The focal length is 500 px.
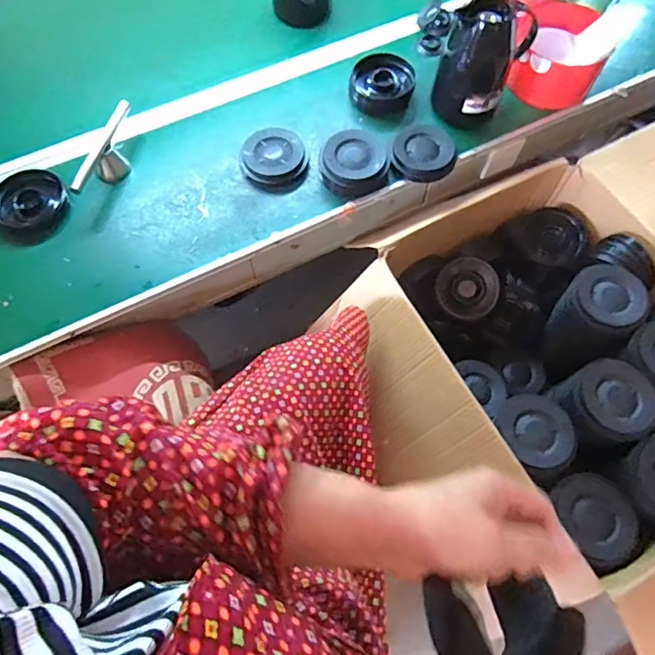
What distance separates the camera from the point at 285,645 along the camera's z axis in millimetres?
272

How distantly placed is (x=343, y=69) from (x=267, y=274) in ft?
1.527

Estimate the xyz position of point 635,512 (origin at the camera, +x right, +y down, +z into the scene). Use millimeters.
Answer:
(444, 265, 737)

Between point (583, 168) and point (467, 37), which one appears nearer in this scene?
point (467, 37)

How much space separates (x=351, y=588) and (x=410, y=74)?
87.9 centimetres

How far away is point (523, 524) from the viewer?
0.340m

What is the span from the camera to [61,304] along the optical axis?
80.9cm

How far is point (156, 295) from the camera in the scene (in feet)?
2.701

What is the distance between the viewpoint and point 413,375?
82.4cm

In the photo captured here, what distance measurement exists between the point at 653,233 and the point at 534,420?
1.361ft

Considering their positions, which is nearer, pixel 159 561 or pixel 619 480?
pixel 159 561

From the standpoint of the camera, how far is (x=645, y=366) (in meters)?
0.818

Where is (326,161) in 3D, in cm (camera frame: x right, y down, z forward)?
(-0.1, -29.2, 86.9)

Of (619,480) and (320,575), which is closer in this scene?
(320,575)

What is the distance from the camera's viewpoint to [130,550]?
326mm

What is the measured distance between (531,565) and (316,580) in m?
0.209

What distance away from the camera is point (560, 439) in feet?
2.587

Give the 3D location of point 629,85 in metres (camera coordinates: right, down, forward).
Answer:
(0.622, -0.500, 1.003)

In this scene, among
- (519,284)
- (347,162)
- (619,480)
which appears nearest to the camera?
(619,480)

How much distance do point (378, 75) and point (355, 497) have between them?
0.860 m

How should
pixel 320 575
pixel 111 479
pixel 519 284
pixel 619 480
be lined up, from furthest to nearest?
pixel 519 284
pixel 619 480
pixel 320 575
pixel 111 479

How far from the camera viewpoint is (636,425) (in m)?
0.762

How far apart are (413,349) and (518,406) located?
192 mm
